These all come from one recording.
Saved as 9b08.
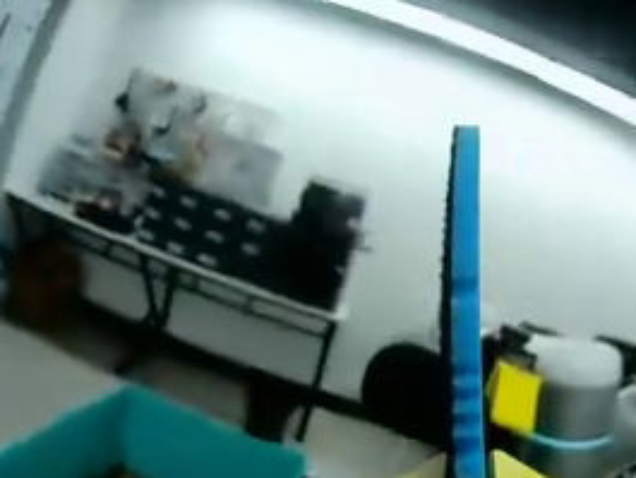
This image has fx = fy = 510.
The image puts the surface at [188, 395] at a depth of 2.80 meters.
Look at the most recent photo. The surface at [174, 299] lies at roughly 3.26 meters from the camera.
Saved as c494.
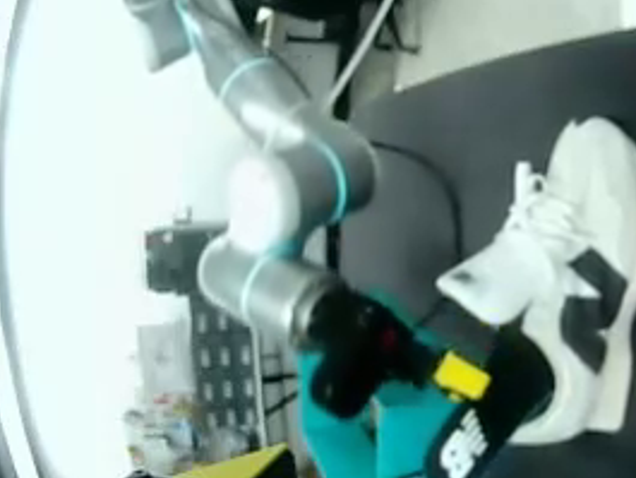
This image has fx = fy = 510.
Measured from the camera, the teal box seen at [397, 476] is 0.56 meters away.
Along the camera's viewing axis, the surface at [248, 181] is 0.57 meters out.
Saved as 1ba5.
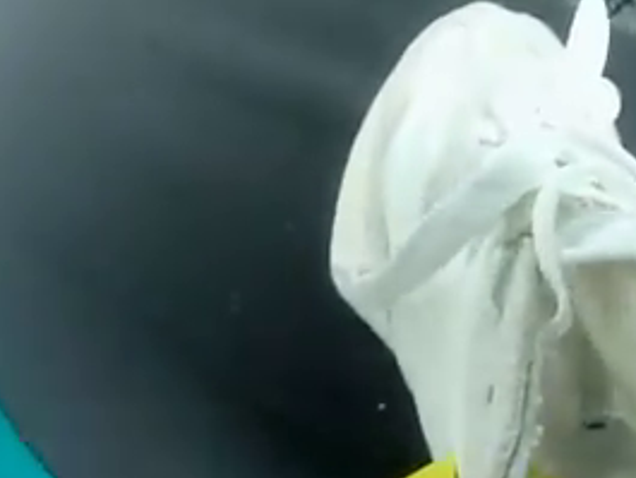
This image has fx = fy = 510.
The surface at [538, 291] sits 0.10 meters from the camera.
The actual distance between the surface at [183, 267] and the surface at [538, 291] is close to 0.21 meters.
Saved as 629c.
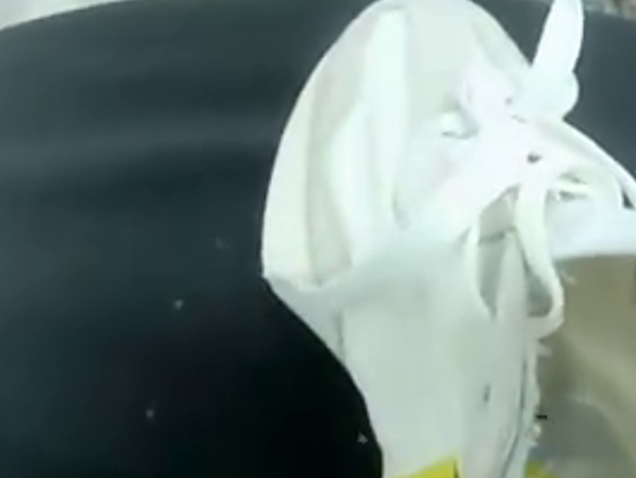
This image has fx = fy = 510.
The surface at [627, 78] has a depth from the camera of 0.24 meters.
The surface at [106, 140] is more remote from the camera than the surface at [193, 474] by 0.06 meters.
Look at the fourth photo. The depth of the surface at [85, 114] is 0.26 meters.
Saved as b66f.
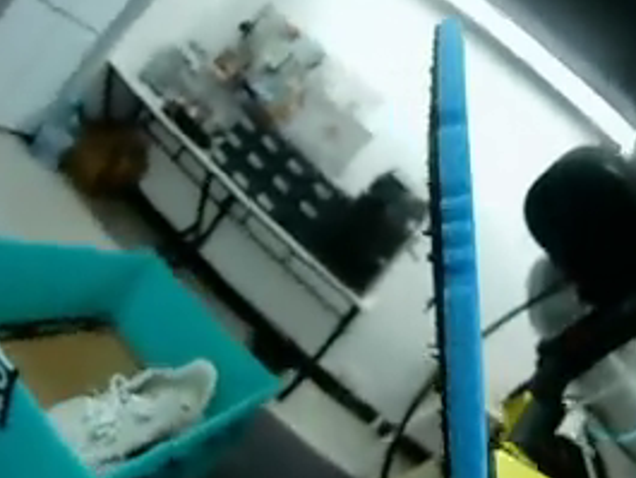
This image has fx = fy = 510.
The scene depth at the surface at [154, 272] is 0.76 meters.
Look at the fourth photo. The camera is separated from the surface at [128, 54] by 0.27 meters.
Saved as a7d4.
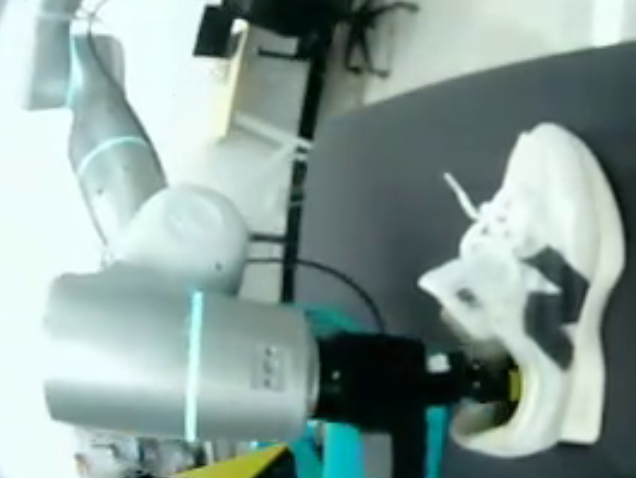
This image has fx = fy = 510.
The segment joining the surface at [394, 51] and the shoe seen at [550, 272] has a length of 2.38 meters.
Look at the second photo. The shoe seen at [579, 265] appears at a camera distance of 0.36 meters.
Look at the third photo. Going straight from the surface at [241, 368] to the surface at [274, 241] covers 0.07 meters.
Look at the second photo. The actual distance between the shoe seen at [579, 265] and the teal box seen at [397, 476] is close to 0.35 meters.
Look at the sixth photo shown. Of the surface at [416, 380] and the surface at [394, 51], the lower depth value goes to the surface at [416, 380].
